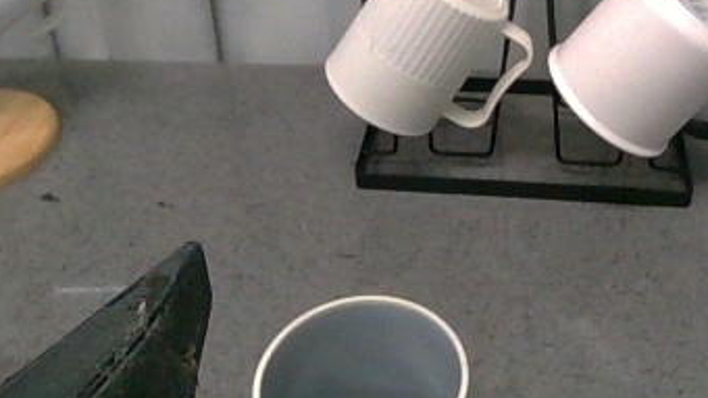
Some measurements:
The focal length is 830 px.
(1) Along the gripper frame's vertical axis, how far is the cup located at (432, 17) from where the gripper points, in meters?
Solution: The gripper should go 0.137 meters down.
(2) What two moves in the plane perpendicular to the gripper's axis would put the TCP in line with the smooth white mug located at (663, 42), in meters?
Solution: You'd move 0.101 meters right and 0.142 meters down.
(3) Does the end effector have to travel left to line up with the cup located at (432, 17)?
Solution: yes
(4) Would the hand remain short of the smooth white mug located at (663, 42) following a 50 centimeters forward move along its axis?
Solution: no
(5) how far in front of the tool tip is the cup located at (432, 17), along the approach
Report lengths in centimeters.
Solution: About 35.1 centimeters, forward only.
